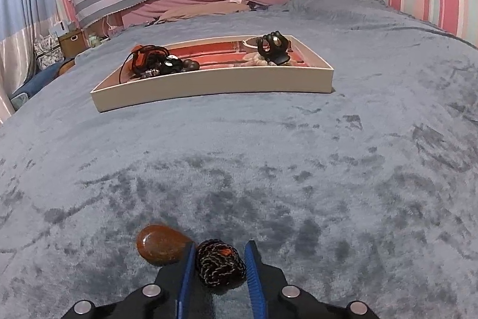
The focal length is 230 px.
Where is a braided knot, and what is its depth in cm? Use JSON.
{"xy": [220, 265], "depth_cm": 11.1}
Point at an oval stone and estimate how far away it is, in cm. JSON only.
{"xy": [163, 248], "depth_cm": 12.7}
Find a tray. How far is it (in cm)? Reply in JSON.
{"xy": [214, 82], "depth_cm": 25.3}
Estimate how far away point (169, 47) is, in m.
0.415
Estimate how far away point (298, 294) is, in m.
0.073
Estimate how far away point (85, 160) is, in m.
0.206
